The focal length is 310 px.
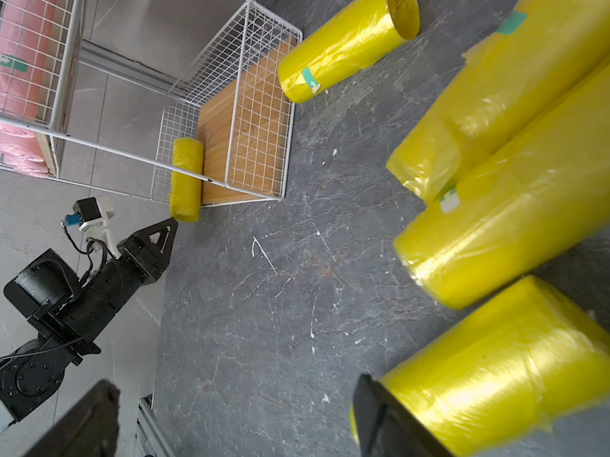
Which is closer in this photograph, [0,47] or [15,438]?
[0,47]

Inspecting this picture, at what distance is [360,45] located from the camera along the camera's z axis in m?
0.269

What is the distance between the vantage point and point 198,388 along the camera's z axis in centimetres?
47.0

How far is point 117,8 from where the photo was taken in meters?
0.532

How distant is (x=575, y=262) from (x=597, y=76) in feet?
0.278

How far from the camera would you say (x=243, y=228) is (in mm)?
435

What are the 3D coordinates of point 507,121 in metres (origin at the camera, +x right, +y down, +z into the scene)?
(0.100, -0.052, 0.181)

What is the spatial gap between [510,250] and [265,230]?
26.6 centimetres

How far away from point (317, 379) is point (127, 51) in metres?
0.750

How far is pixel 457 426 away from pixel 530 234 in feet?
0.314

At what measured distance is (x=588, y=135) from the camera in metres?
0.155

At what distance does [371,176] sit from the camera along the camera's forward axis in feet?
0.948

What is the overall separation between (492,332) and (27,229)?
2.438 ft

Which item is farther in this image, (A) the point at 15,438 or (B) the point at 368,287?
(A) the point at 15,438

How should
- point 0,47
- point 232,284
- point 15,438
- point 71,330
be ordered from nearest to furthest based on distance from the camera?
point 0,47 < point 71,330 < point 232,284 < point 15,438

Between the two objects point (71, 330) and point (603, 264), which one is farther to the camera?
point (71, 330)

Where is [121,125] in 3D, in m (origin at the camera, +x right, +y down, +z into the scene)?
(-0.442, -0.234, 0.670)

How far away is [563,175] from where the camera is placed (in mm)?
158

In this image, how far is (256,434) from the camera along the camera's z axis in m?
0.355

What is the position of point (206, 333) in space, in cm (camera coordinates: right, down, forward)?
(-15.8, 15.5, 47.4)

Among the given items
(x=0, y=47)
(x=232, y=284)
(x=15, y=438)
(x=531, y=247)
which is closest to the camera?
(x=531, y=247)

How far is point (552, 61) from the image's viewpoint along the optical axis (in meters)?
0.169

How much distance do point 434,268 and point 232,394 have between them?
1.057 ft
